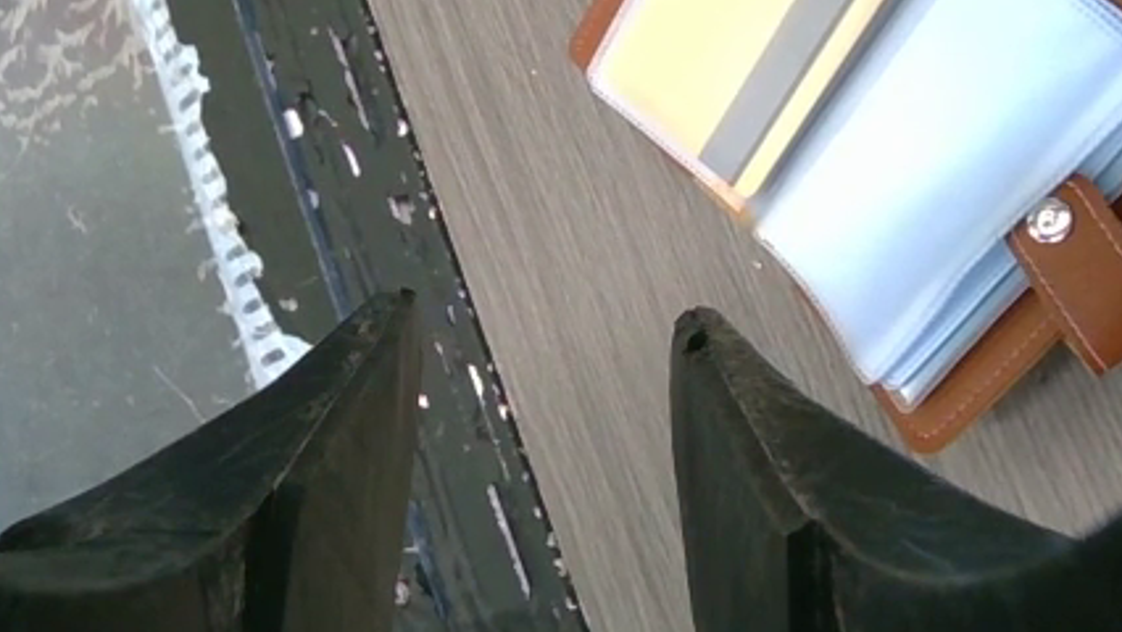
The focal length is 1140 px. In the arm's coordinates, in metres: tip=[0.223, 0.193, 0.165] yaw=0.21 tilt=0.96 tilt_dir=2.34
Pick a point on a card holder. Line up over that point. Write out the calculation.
Card holder: at (1062, 283)
Where the gripper would land: (910, 223)
Error right in the image ≈ 0.036 m
Error up in the image ≈ -0.009 m
Image right, in the arm's axes = (cos(yaw), sin(yaw)) = (cos(0.21), sin(0.21)) = (0.978, 0.208)
Image up, in the arm's axes = (-sin(yaw), cos(yaw)) = (-0.208, 0.978)
Move = error right * image right + error up * image up = 0.036 * (0.978, 0.208) + (-0.009) * (-0.208, 0.978) = (0.037, -0.001) m
New position = tip + move = (0.223, 0.193) + (0.037, -0.001) = (0.260, 0.192) m
Distance to move = sqrt(0.037^2 + (-0.001)^2) = 0.037 m
Lined up to begin with (within 0.02 m)? 0.037 >= 0.02, so no
